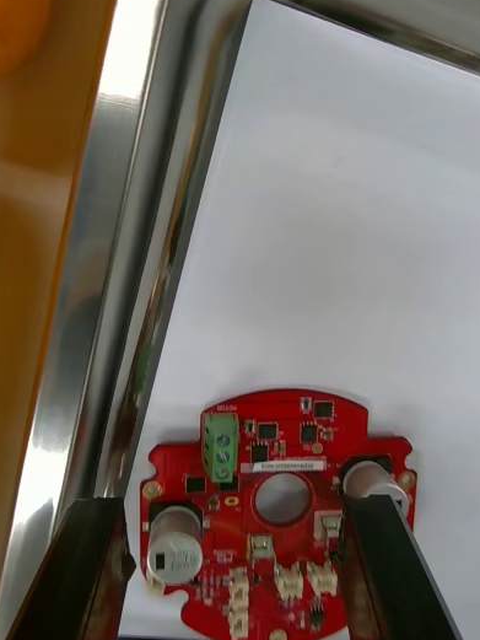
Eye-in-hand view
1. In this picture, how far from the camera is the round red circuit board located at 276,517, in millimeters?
approx. 164 mm
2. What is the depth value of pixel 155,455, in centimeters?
approx. 15.4 cm
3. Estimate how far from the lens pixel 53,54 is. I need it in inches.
approx. 4.6 in
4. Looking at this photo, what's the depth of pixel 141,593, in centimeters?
approx. 17.2 cm
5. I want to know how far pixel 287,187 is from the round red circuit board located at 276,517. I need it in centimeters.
approx. 10.7 cm
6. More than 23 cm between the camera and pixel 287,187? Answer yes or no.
no
